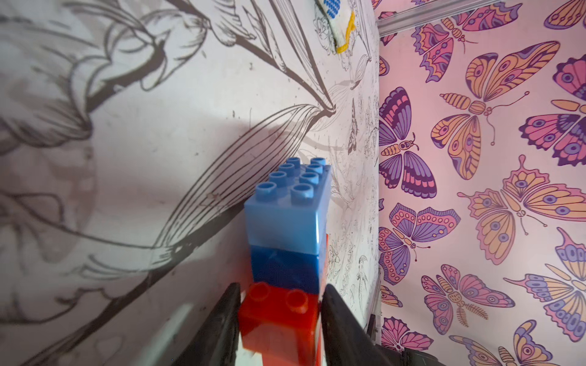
Is it the point at (340, 329) or the point at (474, 66) that's closer to the camera?
the point at (340, 329)

What distance is there between the point at (200, 178) and the point at (419, 170)?
703 millimeters

I need to know which is nearer the camera, the point at (419, 170) or the point at (339, 178).
the point at (339, 178)

i need the depth for the point at (460, 23)
552 millimeters

Depth to the point at (200, 178), please.
87 millimeters

Need depth of the point at (222, 268) from the camera.
99 millimeters

Could you tell me how far apart the point at (339, 178) and the point at (474, 66) really are?
586 millimeters

